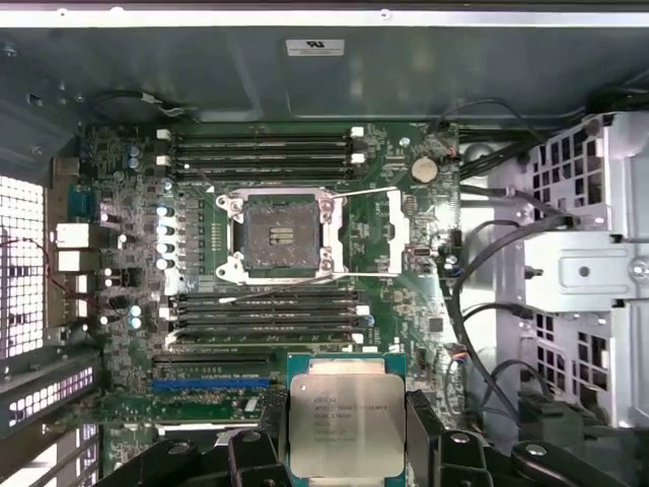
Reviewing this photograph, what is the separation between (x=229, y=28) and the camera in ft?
0.581

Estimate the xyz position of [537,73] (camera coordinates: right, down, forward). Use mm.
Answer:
(130, -105, 240)

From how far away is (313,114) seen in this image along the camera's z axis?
30.9cm

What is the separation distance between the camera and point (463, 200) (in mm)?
338

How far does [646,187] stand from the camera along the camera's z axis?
0.243m

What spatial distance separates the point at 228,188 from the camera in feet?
1.043

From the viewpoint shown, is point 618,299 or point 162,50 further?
point 618,299

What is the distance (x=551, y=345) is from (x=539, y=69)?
0.654 ft

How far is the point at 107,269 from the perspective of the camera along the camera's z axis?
30.3 centimetres

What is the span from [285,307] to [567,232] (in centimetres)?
19.9

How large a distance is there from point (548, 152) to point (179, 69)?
26.9 centimetres

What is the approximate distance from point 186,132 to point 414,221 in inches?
7.65

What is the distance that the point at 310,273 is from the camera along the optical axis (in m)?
0.316

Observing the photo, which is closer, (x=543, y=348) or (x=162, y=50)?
(x=162, y=50)

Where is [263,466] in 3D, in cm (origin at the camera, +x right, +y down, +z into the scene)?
(-1.4, 5.0, 9.2)

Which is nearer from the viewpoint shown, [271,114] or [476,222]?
[271,114]

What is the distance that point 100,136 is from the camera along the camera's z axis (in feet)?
1.040
